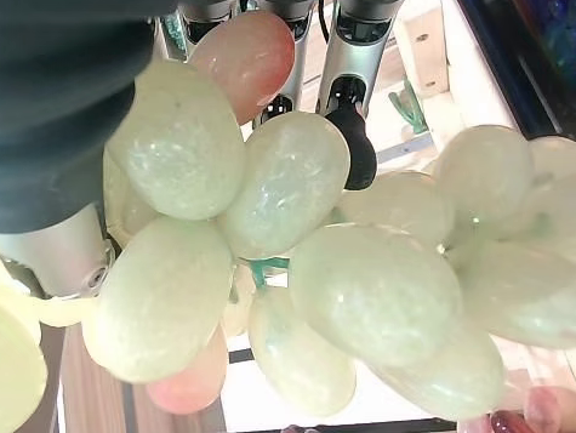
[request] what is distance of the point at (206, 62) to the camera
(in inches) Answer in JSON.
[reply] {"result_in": 3.8}
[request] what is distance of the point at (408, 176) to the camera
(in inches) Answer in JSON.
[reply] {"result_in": 4.4}
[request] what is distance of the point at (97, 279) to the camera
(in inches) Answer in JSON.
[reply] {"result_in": 3.2}
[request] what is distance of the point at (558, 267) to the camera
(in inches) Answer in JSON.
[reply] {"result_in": 4.1}
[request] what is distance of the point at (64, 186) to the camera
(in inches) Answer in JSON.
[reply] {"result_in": 2.3}
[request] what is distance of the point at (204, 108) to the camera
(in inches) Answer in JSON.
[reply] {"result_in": 3.0}
